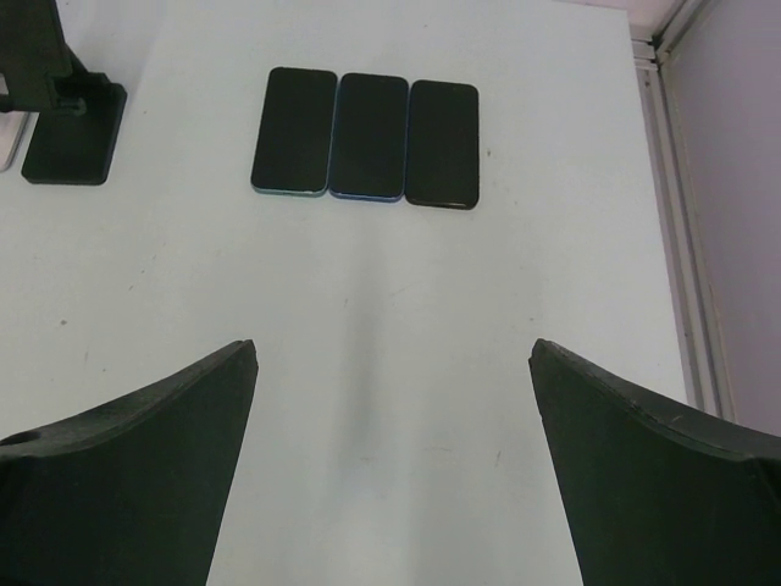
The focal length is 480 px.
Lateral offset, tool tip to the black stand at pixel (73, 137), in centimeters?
left 29.5 centimeters
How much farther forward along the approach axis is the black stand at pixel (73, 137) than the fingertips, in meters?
0.306 meters
